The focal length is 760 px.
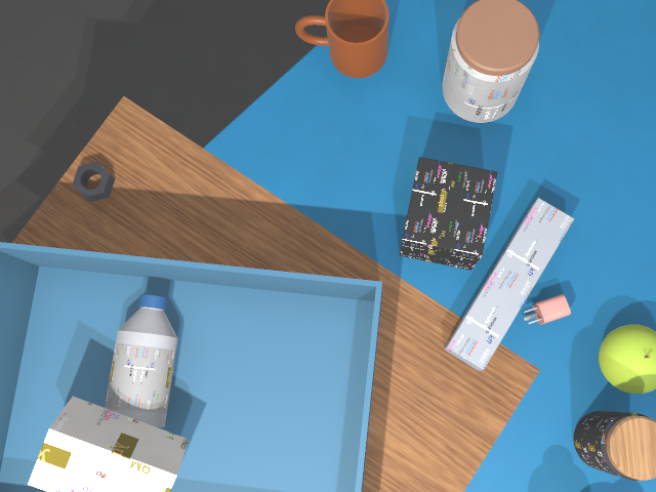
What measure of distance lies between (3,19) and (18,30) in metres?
0.045

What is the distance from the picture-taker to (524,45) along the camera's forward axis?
0.746m

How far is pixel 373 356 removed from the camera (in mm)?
717

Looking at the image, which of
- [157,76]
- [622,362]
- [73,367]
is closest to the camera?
[622,362]

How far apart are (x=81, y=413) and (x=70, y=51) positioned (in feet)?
3.737

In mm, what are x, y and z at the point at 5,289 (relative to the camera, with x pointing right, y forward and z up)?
(-340, 806, -46)

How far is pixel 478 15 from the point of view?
75.5 cm

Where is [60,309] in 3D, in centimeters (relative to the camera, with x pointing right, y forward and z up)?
(-30.3, 86.6, -7.1)

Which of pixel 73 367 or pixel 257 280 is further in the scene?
pixel 73 367

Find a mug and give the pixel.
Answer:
(354, 29)

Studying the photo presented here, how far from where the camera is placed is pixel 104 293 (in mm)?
866

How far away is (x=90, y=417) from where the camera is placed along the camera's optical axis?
0.739 m

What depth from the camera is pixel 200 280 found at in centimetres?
83.6

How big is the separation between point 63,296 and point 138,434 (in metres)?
0.211

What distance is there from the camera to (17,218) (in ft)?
5.232

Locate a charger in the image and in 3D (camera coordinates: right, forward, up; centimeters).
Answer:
(549, 310), at (23.6, 80.2, -6.8)

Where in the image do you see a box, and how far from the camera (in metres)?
(508,285), 0.802 metres

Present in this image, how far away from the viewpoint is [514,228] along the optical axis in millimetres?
854

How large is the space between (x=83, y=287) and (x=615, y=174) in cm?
61.9

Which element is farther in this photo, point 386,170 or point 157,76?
point 157,76
